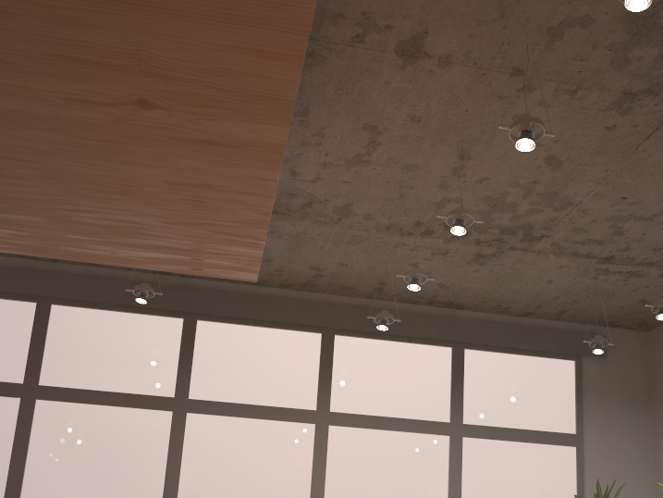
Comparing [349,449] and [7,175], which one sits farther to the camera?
[349,449]

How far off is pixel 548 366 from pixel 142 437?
313 cm

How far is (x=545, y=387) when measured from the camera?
6232 mm

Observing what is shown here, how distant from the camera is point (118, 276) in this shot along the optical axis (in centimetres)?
603

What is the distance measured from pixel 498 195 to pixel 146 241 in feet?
6.68

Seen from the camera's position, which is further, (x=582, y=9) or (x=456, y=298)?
(x=456, y=298)

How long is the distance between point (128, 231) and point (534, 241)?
2687mm

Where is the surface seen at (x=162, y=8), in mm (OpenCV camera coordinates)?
(-401, -565, 2050)

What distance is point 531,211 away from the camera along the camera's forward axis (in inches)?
184

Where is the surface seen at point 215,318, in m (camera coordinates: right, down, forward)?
(-0.85, 0.51, 6.01)

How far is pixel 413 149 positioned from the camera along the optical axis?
13.6 ft

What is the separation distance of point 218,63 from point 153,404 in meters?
3.93

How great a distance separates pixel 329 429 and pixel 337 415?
0.38 ft

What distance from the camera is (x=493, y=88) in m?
3.61

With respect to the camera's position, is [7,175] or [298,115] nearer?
[7,175]

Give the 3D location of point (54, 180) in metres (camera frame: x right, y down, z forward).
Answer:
(-0.97, -0.23, 2.95)

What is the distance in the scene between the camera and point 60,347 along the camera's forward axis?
18.9 ft

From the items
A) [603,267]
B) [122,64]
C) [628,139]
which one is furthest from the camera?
[603,267]

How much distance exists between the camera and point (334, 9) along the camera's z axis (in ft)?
10.6

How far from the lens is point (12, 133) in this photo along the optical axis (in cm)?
267

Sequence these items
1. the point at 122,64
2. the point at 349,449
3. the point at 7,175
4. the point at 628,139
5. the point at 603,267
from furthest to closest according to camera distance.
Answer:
1. the point at 349,449
2. the point at 603,267
3. the point at 628,139
4. the point at 7,175
5. the point at 122,64

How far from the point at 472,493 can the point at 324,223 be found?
2.37m

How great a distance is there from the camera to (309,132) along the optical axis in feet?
13.3
